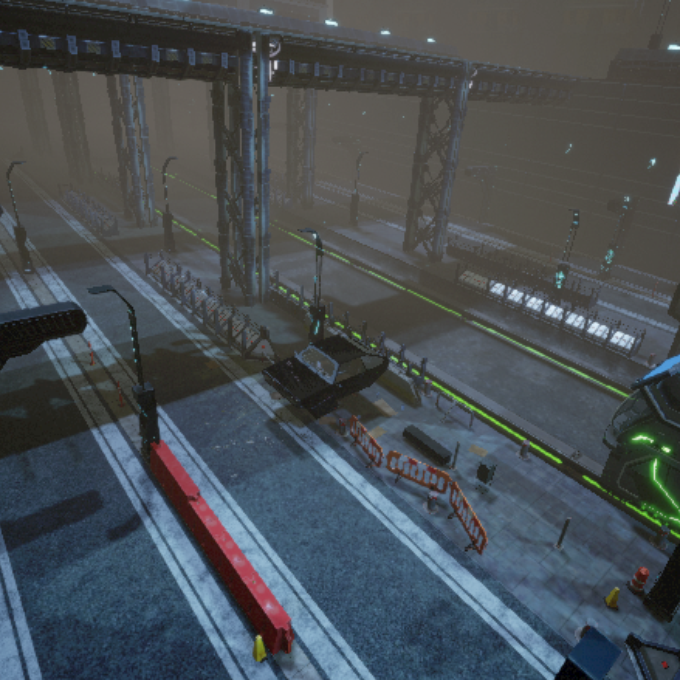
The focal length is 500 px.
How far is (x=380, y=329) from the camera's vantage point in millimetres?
26397

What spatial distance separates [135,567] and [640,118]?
125 ft

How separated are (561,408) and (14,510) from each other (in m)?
19.5

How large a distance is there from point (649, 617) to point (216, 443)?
12.6m

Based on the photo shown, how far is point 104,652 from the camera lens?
10.5m

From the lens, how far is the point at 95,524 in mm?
13235

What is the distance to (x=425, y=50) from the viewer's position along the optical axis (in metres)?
43.3

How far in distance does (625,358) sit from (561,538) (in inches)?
526

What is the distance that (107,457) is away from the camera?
50.4ft

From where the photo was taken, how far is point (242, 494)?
1433 centimetres

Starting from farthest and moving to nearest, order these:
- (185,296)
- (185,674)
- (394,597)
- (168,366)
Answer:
(185,296) > (168,366) > (394,597) > (185,674)

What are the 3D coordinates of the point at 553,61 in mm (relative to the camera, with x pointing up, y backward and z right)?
(28822, -49338, 22131)

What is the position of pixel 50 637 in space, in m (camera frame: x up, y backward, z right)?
(-6.12, -10.72, -5.94)

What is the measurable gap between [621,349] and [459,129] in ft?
51.8

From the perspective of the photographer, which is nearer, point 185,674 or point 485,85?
point 185,674

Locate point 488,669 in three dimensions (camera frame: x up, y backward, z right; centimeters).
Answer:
(-691, -1043, 315)

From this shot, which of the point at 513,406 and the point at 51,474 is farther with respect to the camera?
the point at 513,406

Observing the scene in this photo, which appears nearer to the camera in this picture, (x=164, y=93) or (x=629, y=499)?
(x=629, y=499)

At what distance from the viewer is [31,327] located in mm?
12583

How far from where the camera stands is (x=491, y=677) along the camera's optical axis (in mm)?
10294

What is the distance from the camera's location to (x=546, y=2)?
4887 cm

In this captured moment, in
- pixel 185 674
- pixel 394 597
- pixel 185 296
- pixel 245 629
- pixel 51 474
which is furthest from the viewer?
pixel 185 296

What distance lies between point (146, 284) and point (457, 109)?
20.2 meters
